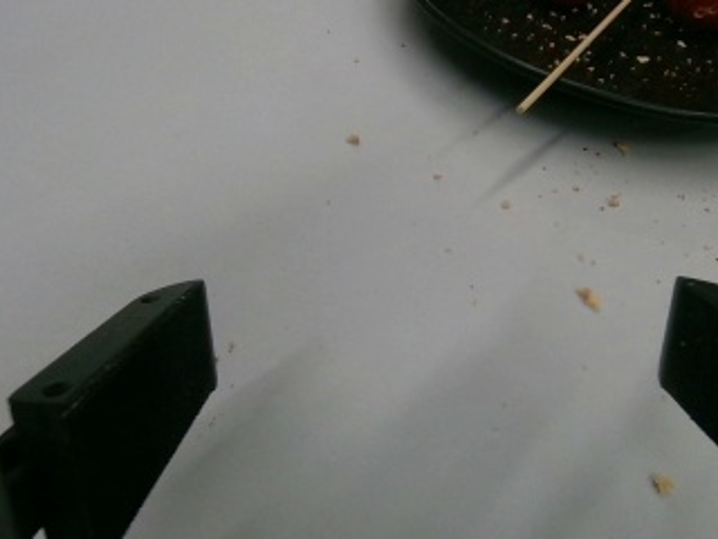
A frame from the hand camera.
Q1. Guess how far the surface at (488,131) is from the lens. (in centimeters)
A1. Depth: 17.5 centimeters.

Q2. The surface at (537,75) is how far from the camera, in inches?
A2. Around 6.2 inches.

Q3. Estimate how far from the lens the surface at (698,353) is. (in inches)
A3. The camera is 3.1 inches from the surface at (698,353).

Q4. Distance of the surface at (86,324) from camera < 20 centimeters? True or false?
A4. True.

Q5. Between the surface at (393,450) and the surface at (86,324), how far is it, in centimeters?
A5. Looks like 8.4 centimeters.

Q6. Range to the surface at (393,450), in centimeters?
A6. Depth: 11.2 centimeters.

